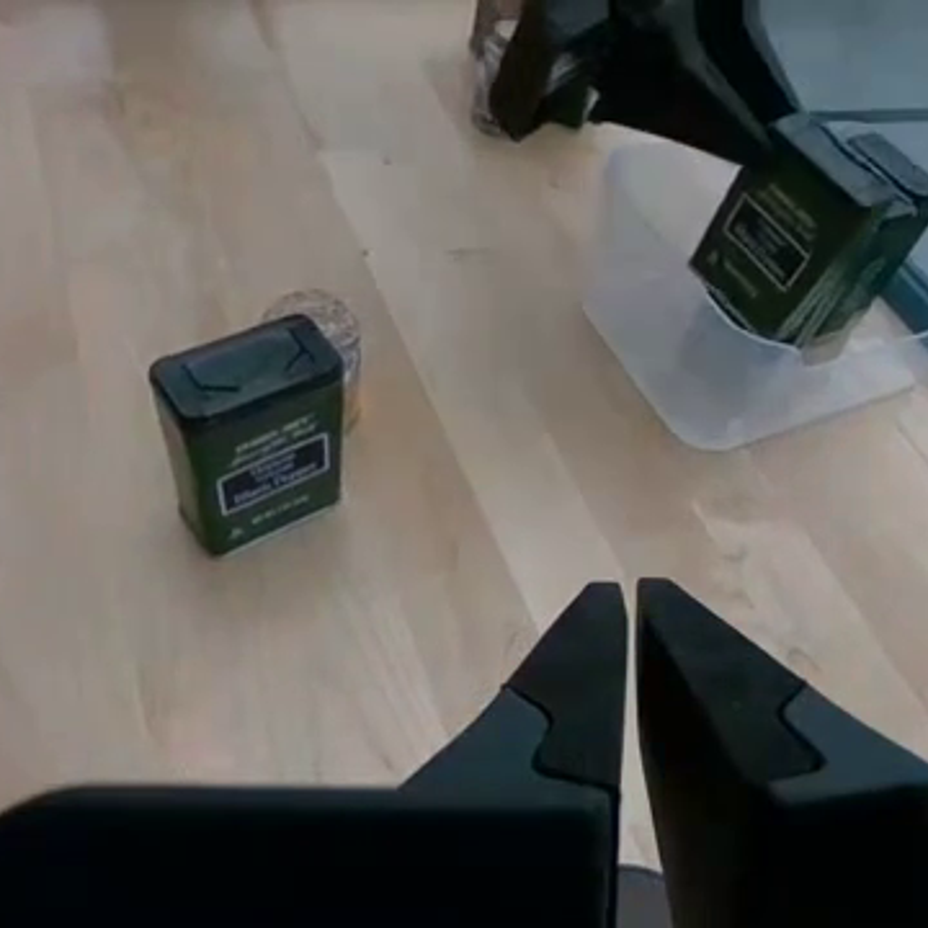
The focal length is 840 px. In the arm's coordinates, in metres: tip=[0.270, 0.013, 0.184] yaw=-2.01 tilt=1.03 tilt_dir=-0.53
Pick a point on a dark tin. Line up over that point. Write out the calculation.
Dark tin: pixel (253, 444)
Going straight down, the gripper lands at: (492, 908)
Offset right in the image ≈ -0.092 m
Offset up in the image ≈ 0.127 m
Image right, in the arm's axes = (cos(yaw), sin(yaw)) = (cos(-2.01), sin(-2.01)) = (-0.425, -0.905)
Image up, in the arm's axes = (-sin(yaw), cos(yaw)) = (0.905, -0.425)
Move = offset right × image right + offset up × image up = -0.092 × (-0.425, -0.905) + 0.127 × (0.905, -0.425) = (0.154, 0.029) m
Target = tip + move = (0.270, 0.013) + (0.154, 0.029) = (0.424, 0.042) m
Length of the move = √(0.154² + 0.029²) = 0.157 m
Lined up before the move (within 0.02 m)? 0.157 ≥ 0.02, so no
